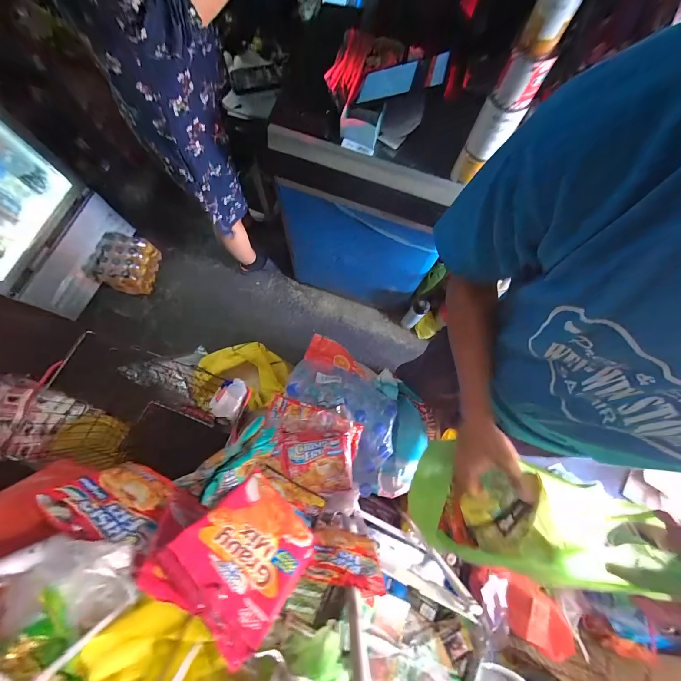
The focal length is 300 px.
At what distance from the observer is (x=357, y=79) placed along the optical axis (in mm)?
694

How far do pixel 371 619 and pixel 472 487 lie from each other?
24.9 centimetres

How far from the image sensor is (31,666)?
18.8 centimetres

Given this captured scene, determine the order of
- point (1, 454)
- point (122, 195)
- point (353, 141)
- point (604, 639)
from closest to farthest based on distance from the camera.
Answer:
point (353, 141), point (604, 639), point (1, 454), point (122, 195)

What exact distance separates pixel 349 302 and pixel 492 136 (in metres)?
0.94

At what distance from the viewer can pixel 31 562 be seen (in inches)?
8.75

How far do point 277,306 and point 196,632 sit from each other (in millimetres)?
1333

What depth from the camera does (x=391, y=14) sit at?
2.259 ft

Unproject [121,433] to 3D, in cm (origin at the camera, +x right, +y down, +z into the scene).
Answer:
(-65.1, 27.7, 88.2)

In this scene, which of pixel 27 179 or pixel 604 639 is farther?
pixel 27 179

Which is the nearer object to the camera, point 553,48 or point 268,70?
point 553,48

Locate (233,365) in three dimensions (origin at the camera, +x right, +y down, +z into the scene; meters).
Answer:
(-0.329, 0.077, 0.916)

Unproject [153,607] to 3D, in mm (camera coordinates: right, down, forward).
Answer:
(-148, 211, 235)

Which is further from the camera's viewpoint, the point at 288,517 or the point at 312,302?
the point at 312,302

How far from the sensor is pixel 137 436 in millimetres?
812

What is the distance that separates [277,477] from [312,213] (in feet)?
2.41

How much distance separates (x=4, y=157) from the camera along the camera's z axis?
3.562 ft

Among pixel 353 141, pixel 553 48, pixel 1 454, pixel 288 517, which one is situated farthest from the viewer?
pixel 1 454

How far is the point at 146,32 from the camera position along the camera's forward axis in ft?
1.62

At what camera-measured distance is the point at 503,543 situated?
47.1cm

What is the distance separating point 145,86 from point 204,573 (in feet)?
2.87

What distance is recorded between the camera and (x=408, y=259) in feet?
3.27

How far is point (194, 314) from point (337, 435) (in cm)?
109.6
